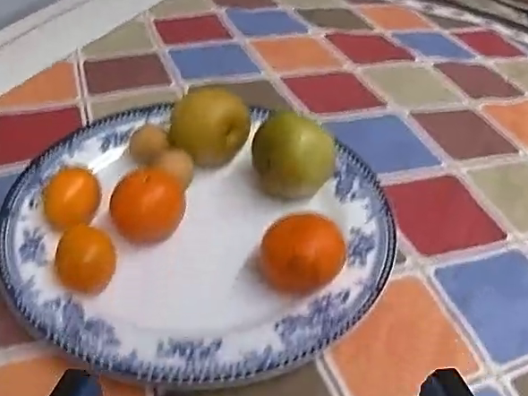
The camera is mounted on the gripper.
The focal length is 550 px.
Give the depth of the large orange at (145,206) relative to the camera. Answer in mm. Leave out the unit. 278
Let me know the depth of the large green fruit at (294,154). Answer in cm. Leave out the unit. 30.1
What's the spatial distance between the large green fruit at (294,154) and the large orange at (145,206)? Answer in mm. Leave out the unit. 86
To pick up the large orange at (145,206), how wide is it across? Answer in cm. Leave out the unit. 4.0
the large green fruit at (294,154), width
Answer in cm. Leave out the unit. 4.7
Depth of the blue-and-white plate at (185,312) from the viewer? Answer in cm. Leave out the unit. 26.2
